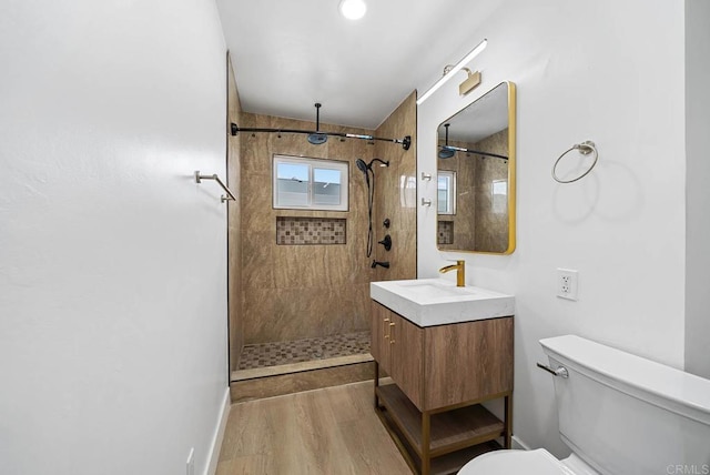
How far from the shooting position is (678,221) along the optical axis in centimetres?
85

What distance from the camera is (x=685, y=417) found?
2.26 feet

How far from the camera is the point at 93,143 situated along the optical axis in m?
0.49

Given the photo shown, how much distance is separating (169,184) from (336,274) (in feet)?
7.79

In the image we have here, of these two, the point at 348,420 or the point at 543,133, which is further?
the point at 348,420

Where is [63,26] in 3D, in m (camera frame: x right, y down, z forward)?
(-0.45, -0.33, 0.43)

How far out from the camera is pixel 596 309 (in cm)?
106

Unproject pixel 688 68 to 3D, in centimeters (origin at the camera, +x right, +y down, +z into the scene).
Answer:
(101, -51, 83)

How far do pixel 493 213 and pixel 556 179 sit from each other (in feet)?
1.32

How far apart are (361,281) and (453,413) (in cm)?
177

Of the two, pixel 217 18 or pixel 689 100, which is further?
pixel 217 18

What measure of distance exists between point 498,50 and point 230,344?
8.29ft

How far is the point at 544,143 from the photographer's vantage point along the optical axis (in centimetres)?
127

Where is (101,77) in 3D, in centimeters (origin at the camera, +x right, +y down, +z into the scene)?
(-48, -30, 51)

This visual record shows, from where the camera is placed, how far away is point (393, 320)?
1.57m

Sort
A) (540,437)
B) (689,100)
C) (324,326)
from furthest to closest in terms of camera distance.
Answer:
(324,326) > (540,437) > (689,100)

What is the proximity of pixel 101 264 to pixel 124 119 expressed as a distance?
0.31 metres

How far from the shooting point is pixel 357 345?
9.19 feet

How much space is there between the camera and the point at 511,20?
141 cm

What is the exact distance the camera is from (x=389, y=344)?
1.61 metres

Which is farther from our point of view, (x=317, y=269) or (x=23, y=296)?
(x=317, y=269)

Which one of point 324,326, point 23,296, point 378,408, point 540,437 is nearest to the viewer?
point 23,296

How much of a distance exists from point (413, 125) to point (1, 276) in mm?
2465
